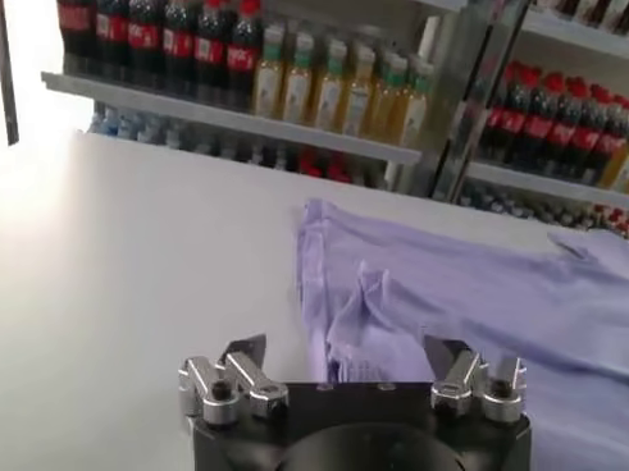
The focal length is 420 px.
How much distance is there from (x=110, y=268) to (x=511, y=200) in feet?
4.252

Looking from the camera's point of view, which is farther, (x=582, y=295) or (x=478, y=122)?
(x=478, y=122)

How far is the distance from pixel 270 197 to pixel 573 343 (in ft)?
1.001

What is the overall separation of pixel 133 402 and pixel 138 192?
0.232 m

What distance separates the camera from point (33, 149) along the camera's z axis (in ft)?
1.379

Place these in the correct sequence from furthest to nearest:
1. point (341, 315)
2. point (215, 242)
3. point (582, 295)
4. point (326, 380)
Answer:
point (582, 295)
point (215, 242)
point (341, 315)
point (326, 380)

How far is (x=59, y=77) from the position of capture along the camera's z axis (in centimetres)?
95.5

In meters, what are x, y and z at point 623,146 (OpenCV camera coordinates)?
(0.826, -0.238, 1.109)

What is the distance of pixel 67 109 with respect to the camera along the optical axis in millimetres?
1392

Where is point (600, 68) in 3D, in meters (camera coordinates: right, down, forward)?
(0.918, -0.536, 1.337)

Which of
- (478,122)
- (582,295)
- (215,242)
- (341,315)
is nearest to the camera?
(341,315)

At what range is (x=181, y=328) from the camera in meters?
0.258

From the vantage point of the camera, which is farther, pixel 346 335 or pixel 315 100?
pixel 315 100

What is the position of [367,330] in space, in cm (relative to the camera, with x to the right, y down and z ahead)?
(3.6, 6.5, 28.5)

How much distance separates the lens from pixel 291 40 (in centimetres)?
97.5

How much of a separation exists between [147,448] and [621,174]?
4.396ft

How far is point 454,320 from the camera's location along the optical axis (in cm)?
32.0

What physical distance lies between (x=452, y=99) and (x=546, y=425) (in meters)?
0.847

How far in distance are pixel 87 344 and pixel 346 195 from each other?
32.8 cm

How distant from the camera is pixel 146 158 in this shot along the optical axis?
463mm

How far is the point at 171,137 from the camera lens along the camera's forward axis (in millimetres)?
1135

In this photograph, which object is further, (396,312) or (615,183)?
(615,183)

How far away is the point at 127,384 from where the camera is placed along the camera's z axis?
0.216m
